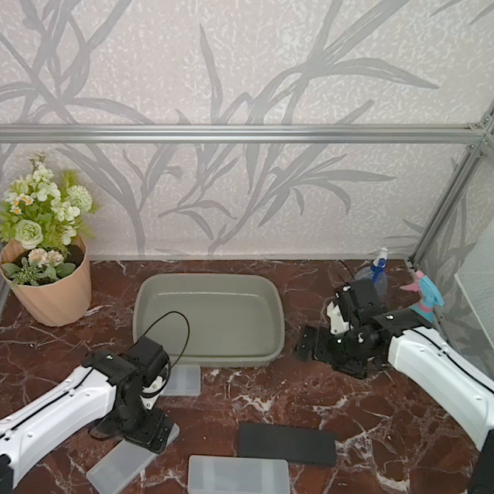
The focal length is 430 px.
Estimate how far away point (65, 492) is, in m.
0.83
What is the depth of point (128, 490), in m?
0.83
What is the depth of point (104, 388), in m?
0.57
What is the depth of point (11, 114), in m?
0.95
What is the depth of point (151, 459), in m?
0.86
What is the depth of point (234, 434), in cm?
90.5
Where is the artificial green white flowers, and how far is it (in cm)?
(41, 216), 91.9 cm
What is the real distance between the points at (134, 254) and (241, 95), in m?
0.54
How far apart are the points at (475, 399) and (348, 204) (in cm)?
75.8
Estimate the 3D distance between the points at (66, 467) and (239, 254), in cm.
71.8
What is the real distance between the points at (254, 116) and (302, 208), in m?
0.30
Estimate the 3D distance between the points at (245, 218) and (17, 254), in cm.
59.5
